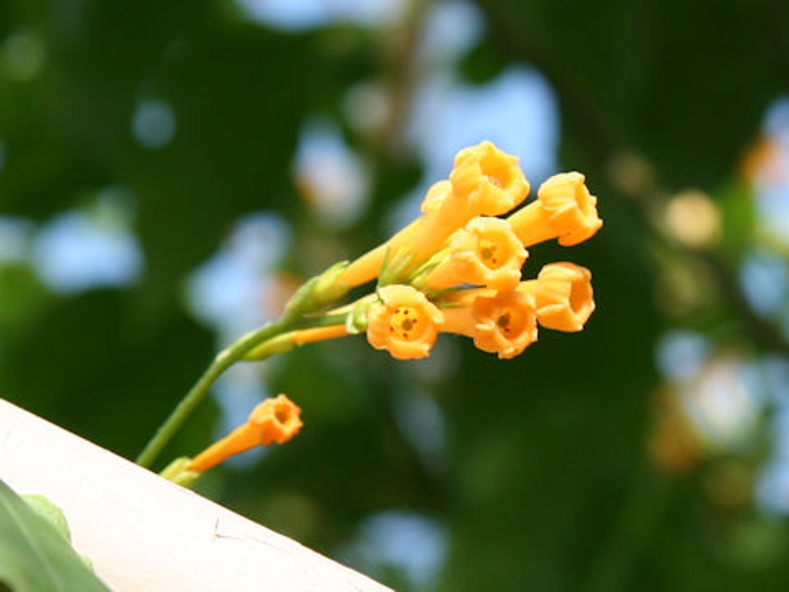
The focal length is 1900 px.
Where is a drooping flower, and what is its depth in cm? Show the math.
Pixel: (253, 433)
Edge pixels: (189, 469), (299, 408)
Size in the image = sqrt((299 - 189)**2 + (469 - 408)**2) = 126 px
Actual size ~ 2.1 cm
Depth = focal length * actual size / size in the image = 1900 * 2.1 / 126 = 31.7 cm
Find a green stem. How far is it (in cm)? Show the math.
Pixel: (221, 369)
Edge pixels: (137, 457), (344, 314)
Size in the image = sqrt((344 - 137)**2 + (457 - 314)**2) = 252 px
Actual size ~ 4.1 cm
Depth = focal length * actual size / size in the image = 1900 * 4.1 / 252 = 30.9 cm
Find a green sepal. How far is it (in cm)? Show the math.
Pixel: (318, 291)
Edge pixels: (286, 314), (347, 265)
Size in the image = sqrt((347 - 286)**2 + (314 - 265)**2) = 78 px
Actual size ~ 1.3 cm
Depth = focal length * actual size / size in the image = 1900 * 1.3 / 78 = 31.7 cm
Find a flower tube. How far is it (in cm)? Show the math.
Pixel: (449, 209)
Edge pixels: (346, 285), (516, 158)
Size in the image = sqrt((516 - 346)**2 + (285 - 158)**2) = 212 px
Actual size ~ 3.5 cm
Depth = focal length * actual size / size in the image = 1900 * 3.5 / 212 = 31.4 cm
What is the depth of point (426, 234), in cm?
31.6
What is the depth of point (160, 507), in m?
0.26
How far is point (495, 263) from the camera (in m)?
0.29
